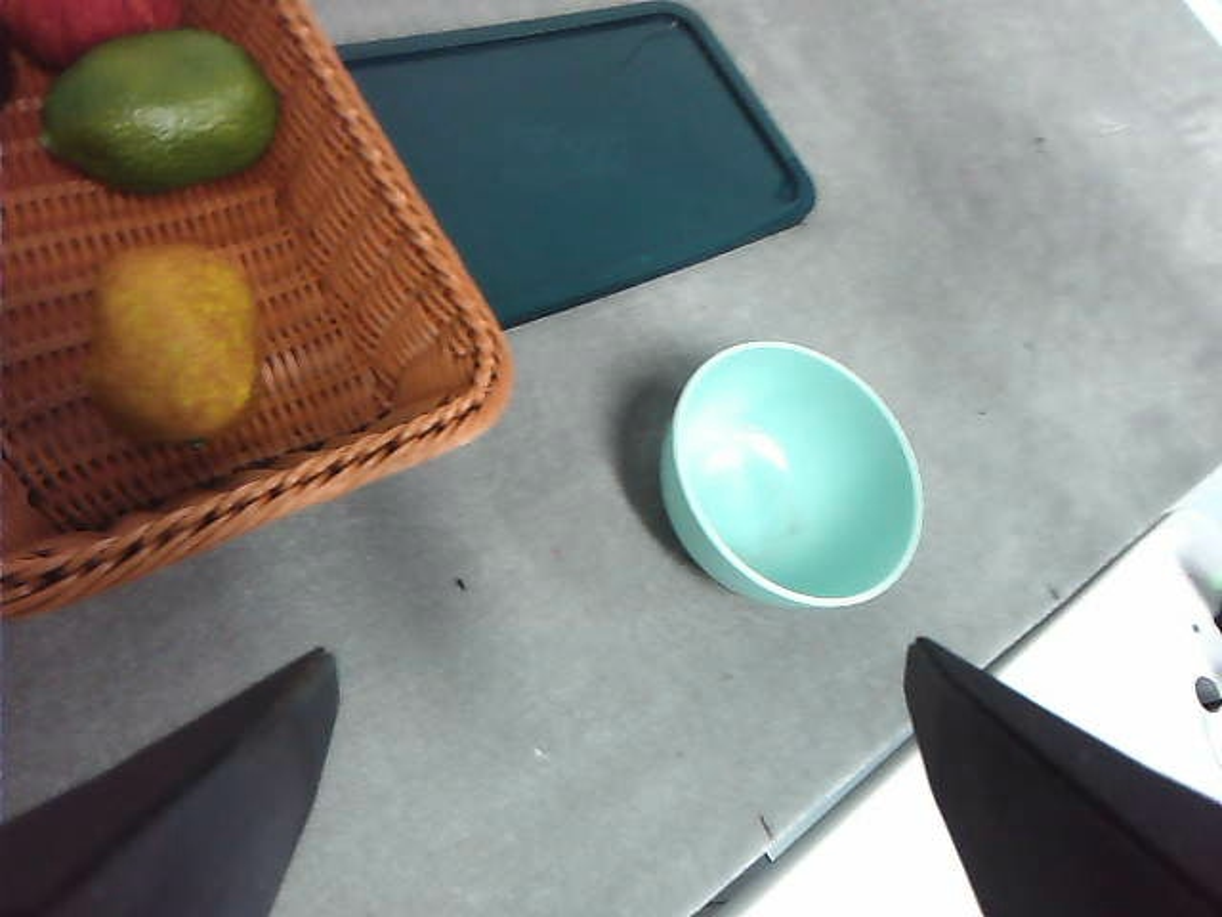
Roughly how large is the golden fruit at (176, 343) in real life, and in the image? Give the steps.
Actual size ≈ 6.7 cm
Opposite edges: (168, 440), (186, 246)
Size in pixels = √((186 - 168)² + (440 - 246)²) = 195 px
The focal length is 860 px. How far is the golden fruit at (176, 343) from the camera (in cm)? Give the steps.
Depth = focal length · actual size / size in pixels = 860 · 6.7 / 195 = 29.5 cm
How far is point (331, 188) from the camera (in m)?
0.349
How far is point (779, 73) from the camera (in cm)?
55.2
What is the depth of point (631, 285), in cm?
43.9
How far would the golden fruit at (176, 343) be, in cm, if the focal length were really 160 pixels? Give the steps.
Depth = focal length · actual size / size in pixels = 160 · 6.7 / 195 = 5.5 cm
